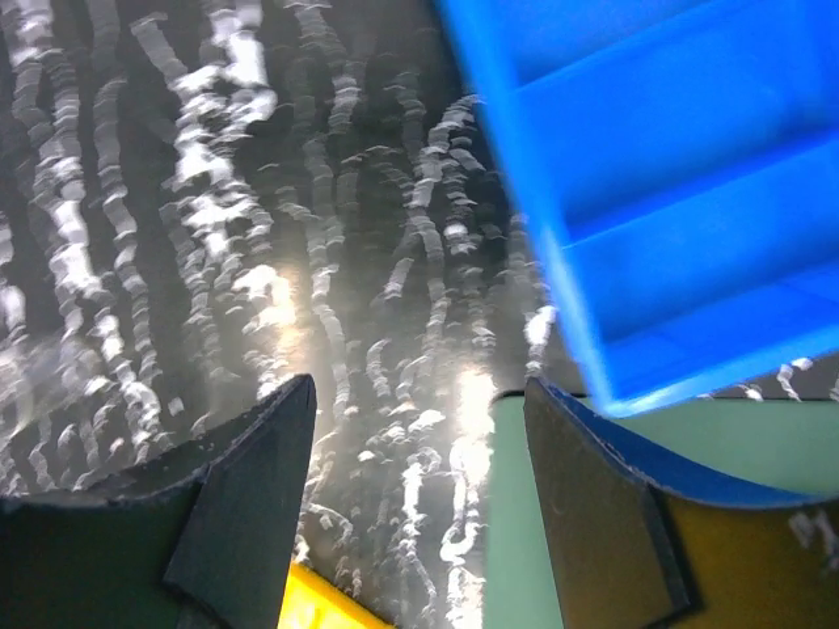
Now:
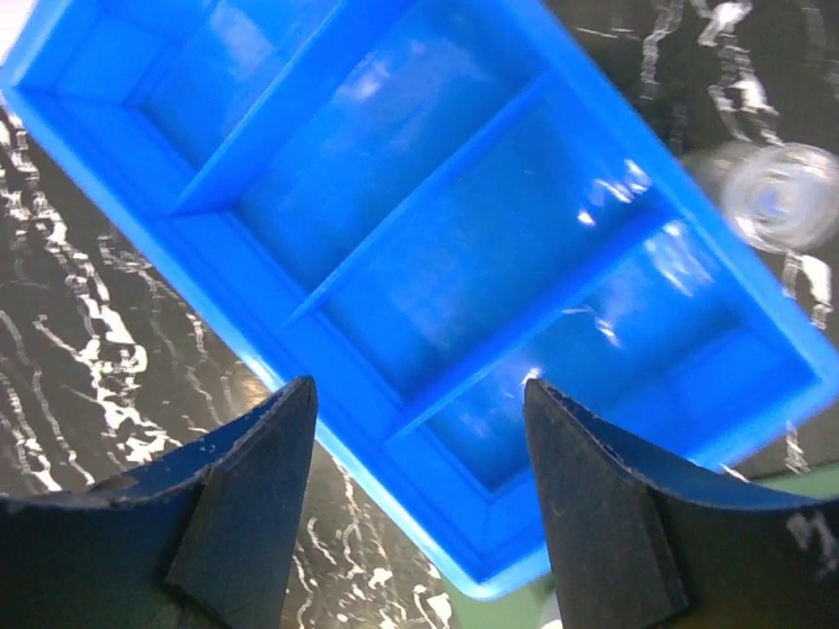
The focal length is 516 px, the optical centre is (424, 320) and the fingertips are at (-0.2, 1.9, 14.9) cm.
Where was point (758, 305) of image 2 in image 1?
out of view
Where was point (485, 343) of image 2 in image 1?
[660, 197]
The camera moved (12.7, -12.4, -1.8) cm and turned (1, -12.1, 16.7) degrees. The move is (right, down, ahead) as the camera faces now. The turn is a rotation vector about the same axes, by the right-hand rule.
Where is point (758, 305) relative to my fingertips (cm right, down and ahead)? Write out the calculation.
In image 1: out of view, so can't triangulate
Depth by eye ≈ 20.2 cm
Right of the camera ≈ 13.3 cm
Down from the camera ≈ -0.6 cm
Offset = (right, down, depth) - fingertips = (13.3, -0.6, 20.2) - (-0.2, 1.9, 14.9) = (13.5, -2.5, 5.3) cm
Between the fingers? no
